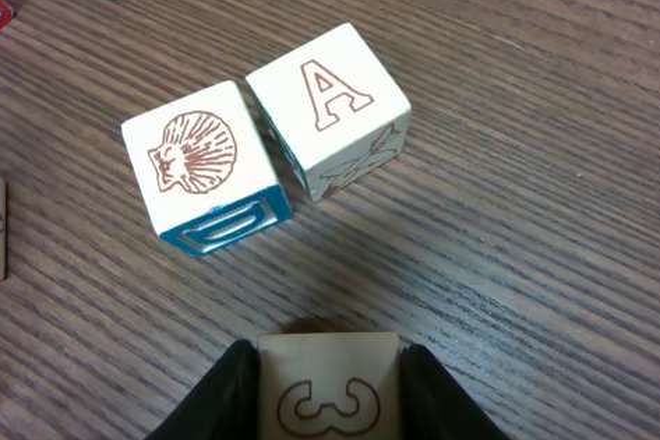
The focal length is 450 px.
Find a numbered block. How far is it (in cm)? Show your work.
Pixel: (328, 372)
Edge pixels: (260, 394), (398, 392)
Size in the image = sqrt((398 - 260)**2 + (394 - 392)**2) = 138 px
True size ~ 2.6 cm
Distance = focal length * true size / size in the image = 450 * 2.6 / 138 = 8.5 cm
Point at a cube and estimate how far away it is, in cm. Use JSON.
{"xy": [204, 173], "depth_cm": 10.4}
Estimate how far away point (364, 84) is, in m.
0.110
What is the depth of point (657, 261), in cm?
12.7
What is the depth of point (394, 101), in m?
0.109
